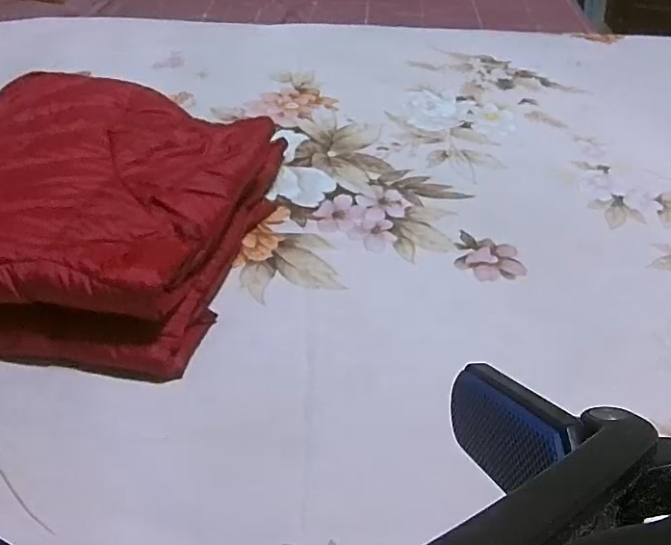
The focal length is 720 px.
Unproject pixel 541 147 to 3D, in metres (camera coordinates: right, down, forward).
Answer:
(0.168, -0.097, 0.560)

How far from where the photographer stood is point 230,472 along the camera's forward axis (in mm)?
293

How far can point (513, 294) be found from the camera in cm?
40.7

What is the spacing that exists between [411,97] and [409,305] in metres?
0.302

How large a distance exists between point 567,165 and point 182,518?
40.0 cm

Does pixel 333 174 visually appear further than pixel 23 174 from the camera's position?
Yes

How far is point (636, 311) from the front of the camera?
398mm

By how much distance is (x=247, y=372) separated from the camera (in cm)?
34.2

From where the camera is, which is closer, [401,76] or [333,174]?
[333,174]

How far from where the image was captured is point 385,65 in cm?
69.5

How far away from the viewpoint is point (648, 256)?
17.37 inches

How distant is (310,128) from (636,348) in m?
0.319

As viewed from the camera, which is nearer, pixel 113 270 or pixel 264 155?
pixel 113 270

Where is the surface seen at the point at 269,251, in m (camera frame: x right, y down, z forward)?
(-0.039, -0.012, 0.427)

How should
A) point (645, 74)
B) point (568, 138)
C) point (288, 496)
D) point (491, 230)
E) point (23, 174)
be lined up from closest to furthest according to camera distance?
1. point (288, 496)
2. point (23, 174)
3. point (491, 230)
4. point (568, 138)
5. point (645, 74)

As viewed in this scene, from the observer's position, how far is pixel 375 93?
25.23 inches

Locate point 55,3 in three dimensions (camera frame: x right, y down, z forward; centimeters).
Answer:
(-75.9, -73.6, 177.0)

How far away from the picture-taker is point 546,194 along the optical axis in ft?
1.631

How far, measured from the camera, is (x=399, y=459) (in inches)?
11.99

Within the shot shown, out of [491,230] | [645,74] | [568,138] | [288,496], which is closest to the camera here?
[288,496]

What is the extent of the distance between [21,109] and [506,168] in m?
0.352

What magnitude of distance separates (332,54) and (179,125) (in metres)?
0.330

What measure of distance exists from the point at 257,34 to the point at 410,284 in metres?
0.484
